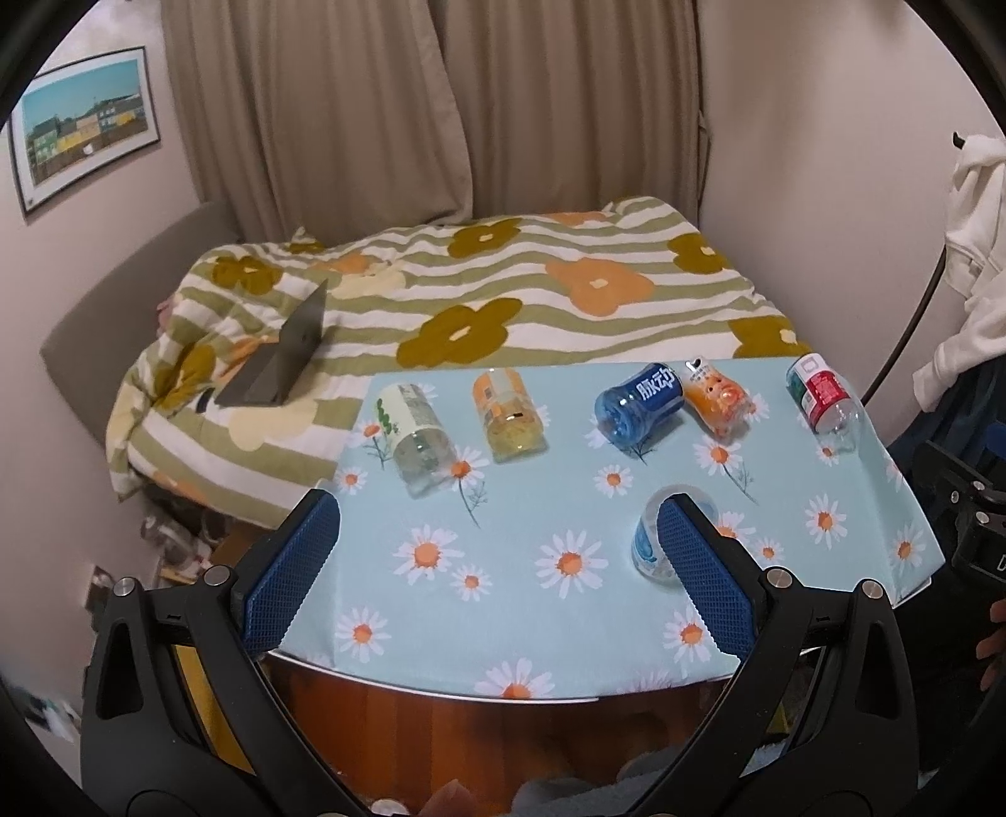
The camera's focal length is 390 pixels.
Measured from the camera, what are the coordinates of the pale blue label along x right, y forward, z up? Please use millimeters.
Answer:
(114, 267, -126)
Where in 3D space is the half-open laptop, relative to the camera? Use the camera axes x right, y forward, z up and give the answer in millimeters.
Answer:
(-464, 735, 56)
